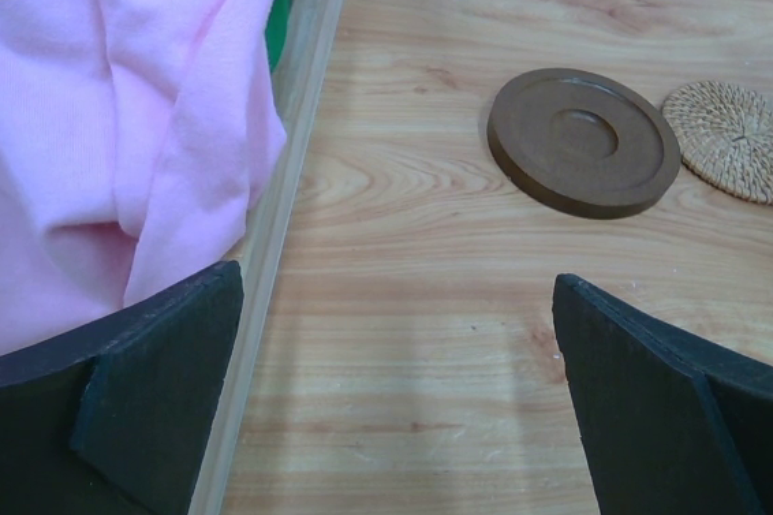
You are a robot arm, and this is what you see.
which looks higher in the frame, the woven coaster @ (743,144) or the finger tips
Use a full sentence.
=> In the frame, the woven coaster @ (743,144) appears higher than the finger tips.
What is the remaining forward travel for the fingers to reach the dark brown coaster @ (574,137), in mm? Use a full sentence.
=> The approach-axis offset between the TCP and the dark brown coaster @ (574,137) is 151 millimeters.
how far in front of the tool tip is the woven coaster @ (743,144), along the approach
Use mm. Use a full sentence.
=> For the fingertips to be even with the woven coaster @ (743,144), the arm must advance 159 millimeters.
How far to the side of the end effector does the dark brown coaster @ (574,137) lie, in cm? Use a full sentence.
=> Compared with the fingertips, the dark brown coaster @ (574,137) sits off to the side by 9.8 centimeters right.
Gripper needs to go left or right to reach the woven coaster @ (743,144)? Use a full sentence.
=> From the hand's current position, the woven coaster @ (743,144) is to the right.
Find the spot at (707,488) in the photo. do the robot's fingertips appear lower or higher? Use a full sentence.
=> The robot's fingertips are higher in the photo.
